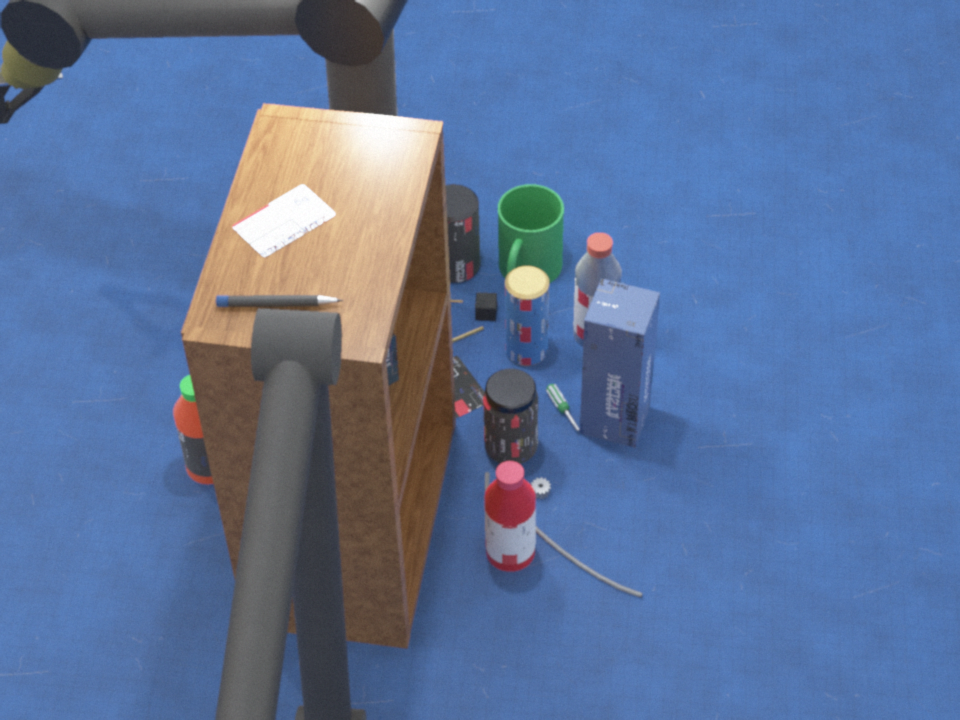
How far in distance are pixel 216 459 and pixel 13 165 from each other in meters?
0.895

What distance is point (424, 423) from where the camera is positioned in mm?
2242

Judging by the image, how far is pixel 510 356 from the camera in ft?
7.592

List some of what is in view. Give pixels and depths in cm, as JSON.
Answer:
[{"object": "bottle", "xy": [510, 519], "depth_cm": 204.5}, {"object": "screwdriver", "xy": [560, 402], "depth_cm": 226.2}]

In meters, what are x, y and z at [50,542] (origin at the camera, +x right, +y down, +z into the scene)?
(-0.500, 0.212, 2.162)

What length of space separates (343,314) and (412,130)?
0.250 metres

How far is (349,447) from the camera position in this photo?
1.785m

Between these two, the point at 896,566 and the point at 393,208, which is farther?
the point at 896,566

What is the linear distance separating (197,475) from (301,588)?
55.0 centimetres

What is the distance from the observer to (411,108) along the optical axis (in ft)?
8.589

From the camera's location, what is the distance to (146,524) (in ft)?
7.138

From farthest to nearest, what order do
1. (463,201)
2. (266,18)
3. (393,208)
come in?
(463,201) > (266,18) > (393,208)

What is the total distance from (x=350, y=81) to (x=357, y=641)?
61.9 cm

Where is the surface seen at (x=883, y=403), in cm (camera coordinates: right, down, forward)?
(49.3, 5.3, 227.1)

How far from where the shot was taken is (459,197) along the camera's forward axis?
7.662ft

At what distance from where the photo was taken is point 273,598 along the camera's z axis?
1441 millimetres

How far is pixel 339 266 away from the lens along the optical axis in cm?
175.2
